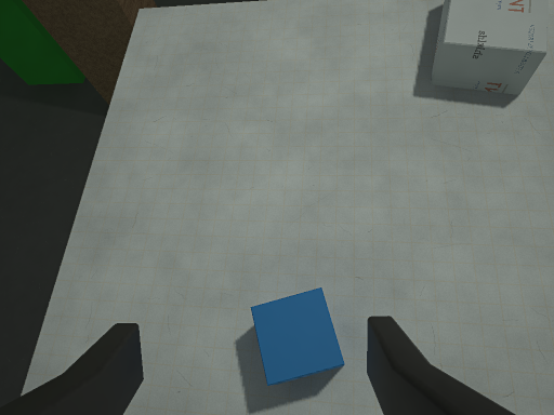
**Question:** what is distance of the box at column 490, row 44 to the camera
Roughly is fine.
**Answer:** 284 mm

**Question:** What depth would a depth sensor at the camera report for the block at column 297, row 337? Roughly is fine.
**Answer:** 223 mm

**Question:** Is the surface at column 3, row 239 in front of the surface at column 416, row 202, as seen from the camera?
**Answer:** Nope

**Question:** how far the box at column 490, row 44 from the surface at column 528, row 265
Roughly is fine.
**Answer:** 161 mm

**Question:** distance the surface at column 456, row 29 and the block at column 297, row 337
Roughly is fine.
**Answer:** 254 mm

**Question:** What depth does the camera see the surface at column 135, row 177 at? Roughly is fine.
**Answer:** 336 mm

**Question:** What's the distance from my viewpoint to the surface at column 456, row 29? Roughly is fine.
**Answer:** 294 mm

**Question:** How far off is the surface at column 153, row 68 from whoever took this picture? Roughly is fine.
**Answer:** 386 mm

